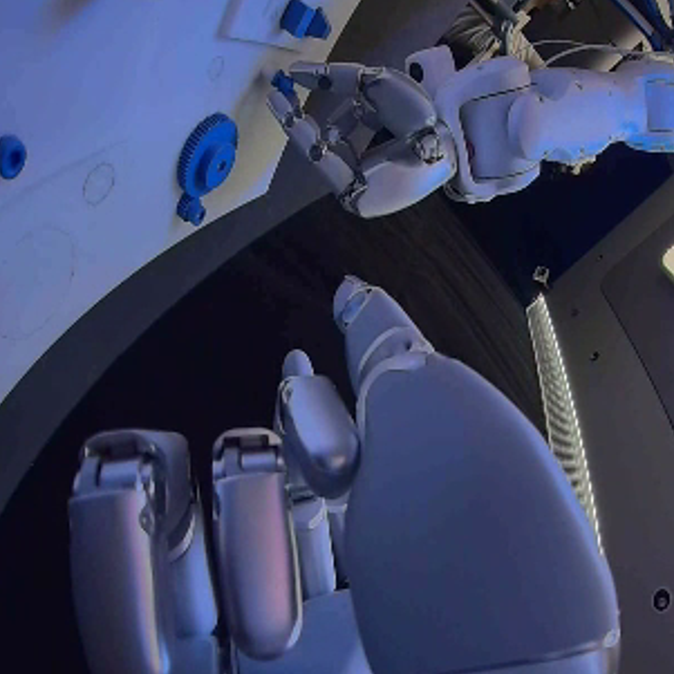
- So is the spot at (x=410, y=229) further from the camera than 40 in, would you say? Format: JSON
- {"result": true}
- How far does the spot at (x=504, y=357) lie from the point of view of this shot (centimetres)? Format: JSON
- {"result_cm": 178.9}
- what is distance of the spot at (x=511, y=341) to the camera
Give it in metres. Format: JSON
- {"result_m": 2.026}
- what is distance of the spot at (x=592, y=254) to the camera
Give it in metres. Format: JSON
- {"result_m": 2.276}
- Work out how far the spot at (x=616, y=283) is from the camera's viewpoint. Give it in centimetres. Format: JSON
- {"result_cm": 184.3}
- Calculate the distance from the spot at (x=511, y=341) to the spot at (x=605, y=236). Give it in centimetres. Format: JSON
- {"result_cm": 162.0}
